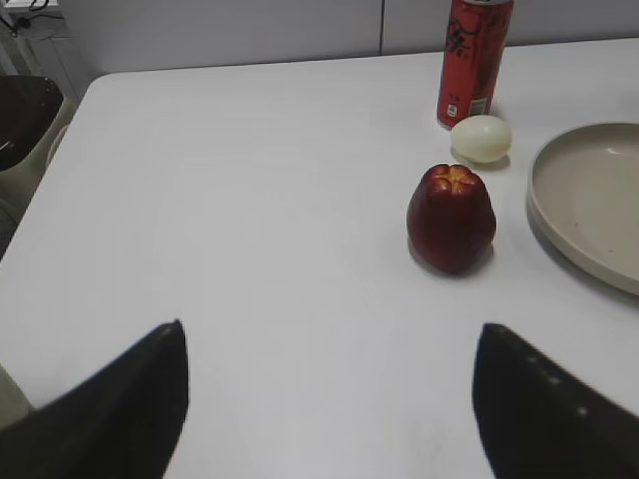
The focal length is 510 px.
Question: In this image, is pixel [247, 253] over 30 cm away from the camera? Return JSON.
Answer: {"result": true}

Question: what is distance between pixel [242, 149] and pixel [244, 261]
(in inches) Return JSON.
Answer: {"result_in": 6.5}

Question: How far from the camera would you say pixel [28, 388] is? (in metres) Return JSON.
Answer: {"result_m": 0.378}

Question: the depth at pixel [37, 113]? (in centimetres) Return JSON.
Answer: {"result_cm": 102.5}

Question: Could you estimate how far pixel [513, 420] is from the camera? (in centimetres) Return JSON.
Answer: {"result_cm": 10.0}

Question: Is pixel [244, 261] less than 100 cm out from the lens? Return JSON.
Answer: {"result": true}

